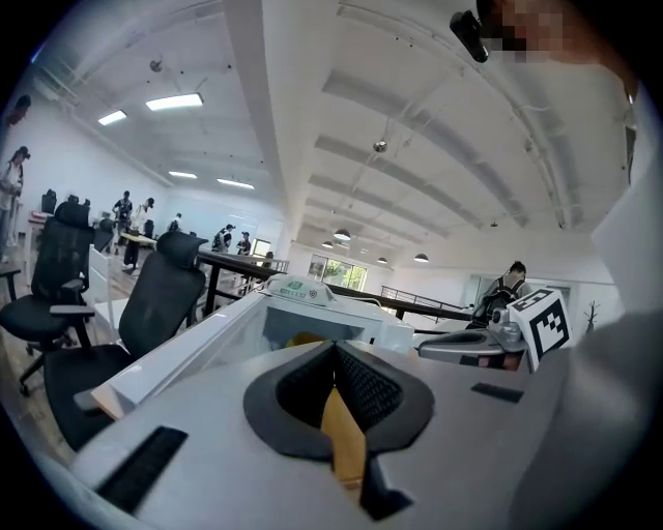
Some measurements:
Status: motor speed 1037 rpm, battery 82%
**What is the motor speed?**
The motor speed is 1037 rpm.

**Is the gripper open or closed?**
It looks closed, or nearly so

**Distance of the surface at <375, 269> from the lens?**
About 6.04 m from the camera.

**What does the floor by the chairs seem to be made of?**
Wood or wood-look planks

**For this image, is the camera closer to the surface at <316, 306> or not, when compared with the spot near <303, 339>?**
Yes

**If I drew a straight line from the surface at <375, 269> to the spot near <303, 339>, how long would it be?**
I'd say 5.78 m.

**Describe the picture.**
A fisheye view from a gripper shows a bright white room with black office chairs on the left, a white table with a clear-sided box, a black-and-white marker cube, and several people in the background.

